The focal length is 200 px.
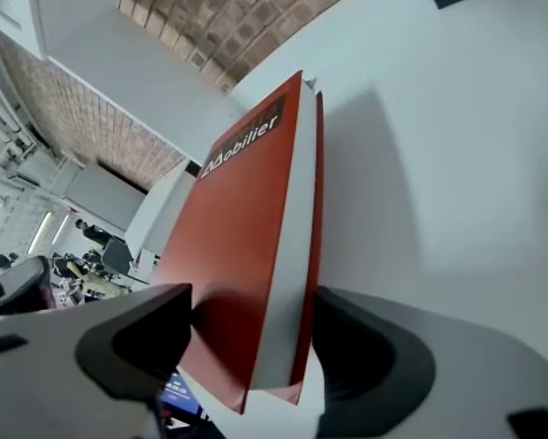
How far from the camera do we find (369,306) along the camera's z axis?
6.9 cm

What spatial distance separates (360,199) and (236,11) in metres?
0.537

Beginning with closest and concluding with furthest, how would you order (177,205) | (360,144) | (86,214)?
(360,144)
(177,205)
(86,214)

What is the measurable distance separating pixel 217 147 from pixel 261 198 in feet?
0.349

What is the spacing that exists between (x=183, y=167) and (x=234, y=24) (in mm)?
789

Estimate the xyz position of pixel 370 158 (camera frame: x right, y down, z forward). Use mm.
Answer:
(92, -55, 179)

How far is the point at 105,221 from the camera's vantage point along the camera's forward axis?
1834 mm

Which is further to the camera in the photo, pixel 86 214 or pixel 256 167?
pixel 86 214

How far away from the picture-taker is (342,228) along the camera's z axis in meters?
0.170

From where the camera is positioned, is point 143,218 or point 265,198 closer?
point 265,198

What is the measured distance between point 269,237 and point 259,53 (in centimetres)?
57.2

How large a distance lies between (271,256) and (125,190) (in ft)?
8.474

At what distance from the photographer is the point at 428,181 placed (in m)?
0.132

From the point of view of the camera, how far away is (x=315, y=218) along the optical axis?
0.113 meters

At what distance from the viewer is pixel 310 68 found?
0.367 m

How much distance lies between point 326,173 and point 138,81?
1.601ft

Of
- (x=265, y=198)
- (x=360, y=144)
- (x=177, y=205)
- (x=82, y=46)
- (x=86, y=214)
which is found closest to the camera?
(x=265, y=198)

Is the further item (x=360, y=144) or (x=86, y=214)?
(x=86, y=214)

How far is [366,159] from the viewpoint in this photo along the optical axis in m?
0.181

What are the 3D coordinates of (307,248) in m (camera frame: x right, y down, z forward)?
(0.017, 0.015, 0.106)

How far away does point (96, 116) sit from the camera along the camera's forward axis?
3.104ft

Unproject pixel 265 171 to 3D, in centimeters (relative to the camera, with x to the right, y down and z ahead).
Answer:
(-0.4, -2.8, 11.6)

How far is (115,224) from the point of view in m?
1.901
